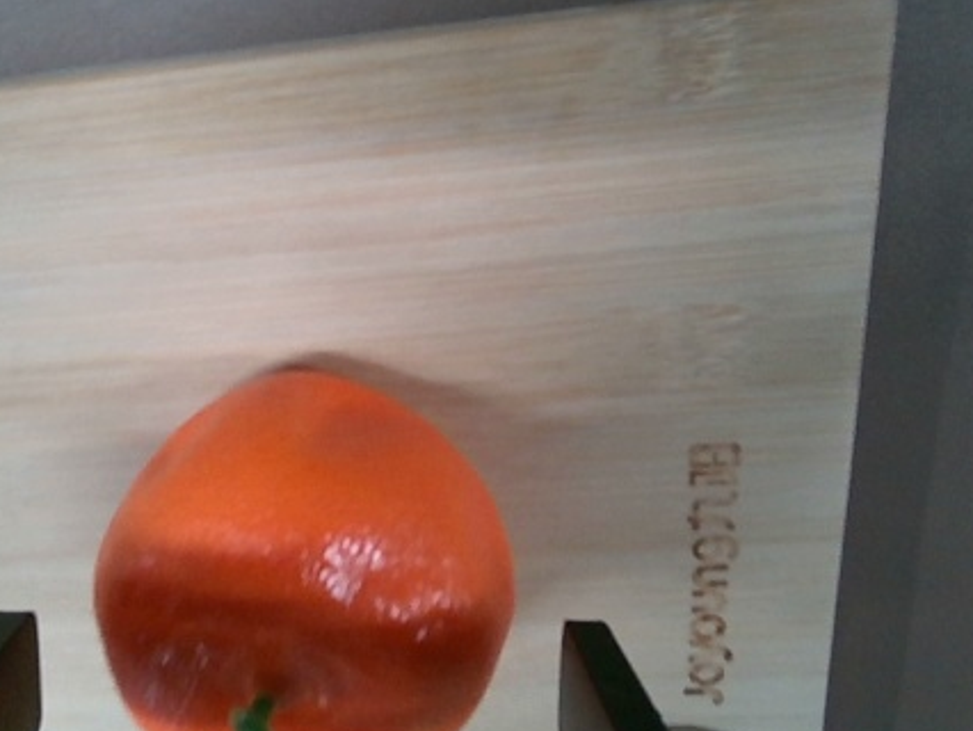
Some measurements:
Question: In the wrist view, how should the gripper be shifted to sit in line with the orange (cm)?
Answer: right 0.2, up 2.7

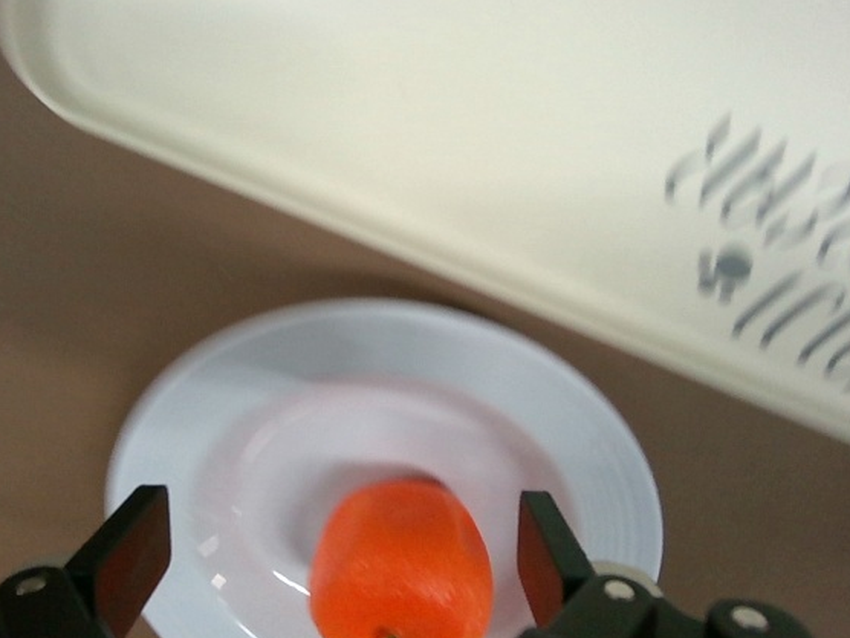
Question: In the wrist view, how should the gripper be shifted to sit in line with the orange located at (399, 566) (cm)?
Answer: right 1.6, down 3.3

